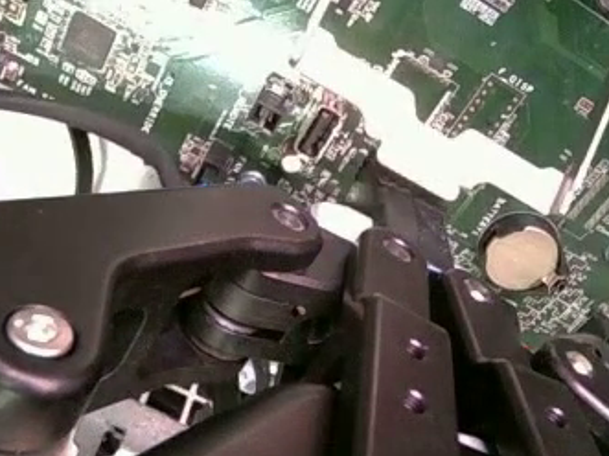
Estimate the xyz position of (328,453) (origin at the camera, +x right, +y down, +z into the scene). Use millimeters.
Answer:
(3, 24, 78)

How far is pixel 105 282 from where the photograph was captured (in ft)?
0.271

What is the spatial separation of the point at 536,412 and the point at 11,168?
17.2 cm

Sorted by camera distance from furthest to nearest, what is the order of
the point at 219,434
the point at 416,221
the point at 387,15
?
the point at 387,15, the point at 416,221, the point at 219,434

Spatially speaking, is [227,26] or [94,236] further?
[227,26]

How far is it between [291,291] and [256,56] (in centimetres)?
8.6

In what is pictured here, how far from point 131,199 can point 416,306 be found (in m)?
0.044

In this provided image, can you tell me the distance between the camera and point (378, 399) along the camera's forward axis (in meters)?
0.079

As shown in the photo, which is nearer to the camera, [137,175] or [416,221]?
[416,221]

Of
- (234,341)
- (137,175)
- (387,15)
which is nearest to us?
(234,341)

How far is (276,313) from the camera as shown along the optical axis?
0.110m

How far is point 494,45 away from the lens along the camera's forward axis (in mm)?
171

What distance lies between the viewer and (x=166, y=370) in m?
0.104

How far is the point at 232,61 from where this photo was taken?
180mm

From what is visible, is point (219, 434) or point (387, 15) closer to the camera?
point (219, 434)

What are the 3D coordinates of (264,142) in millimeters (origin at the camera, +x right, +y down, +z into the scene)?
(-10, -22, 189)

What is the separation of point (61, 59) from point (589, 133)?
12.9 centimetres

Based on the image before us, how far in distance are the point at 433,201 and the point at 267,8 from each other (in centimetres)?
6.0

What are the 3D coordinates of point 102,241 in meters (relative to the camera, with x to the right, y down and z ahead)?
(-0.024, 0.002, 0.089)

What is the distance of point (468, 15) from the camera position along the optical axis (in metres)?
0.169

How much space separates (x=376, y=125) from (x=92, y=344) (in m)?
0.075

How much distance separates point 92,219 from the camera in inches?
3.61

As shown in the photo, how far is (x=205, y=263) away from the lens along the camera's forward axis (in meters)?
0.100
